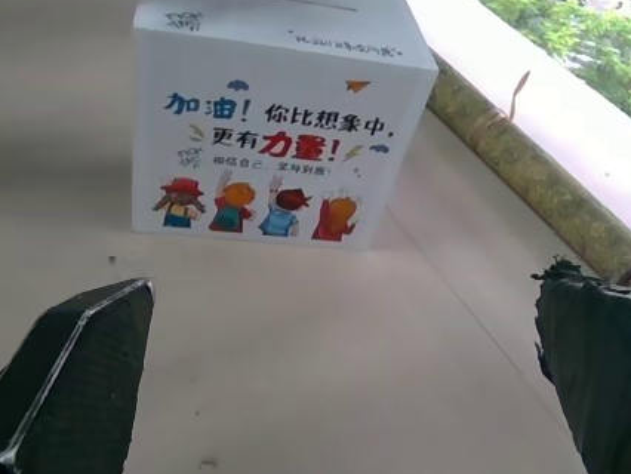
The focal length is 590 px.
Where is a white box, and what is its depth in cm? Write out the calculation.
Location: (288, 74)
Edges: (136, 85), (421, 109)
Apparent span = √((421 − 136)² + (109 − 85)²) = 286 px
True span ≈ 16.9 cm
Depth = focal length × true span ÷ apparent span = 590 × 16.9 ÷ 286 = 34.9 cm
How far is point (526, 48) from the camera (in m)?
0.689
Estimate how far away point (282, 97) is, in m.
0.345
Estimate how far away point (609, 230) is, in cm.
43.6
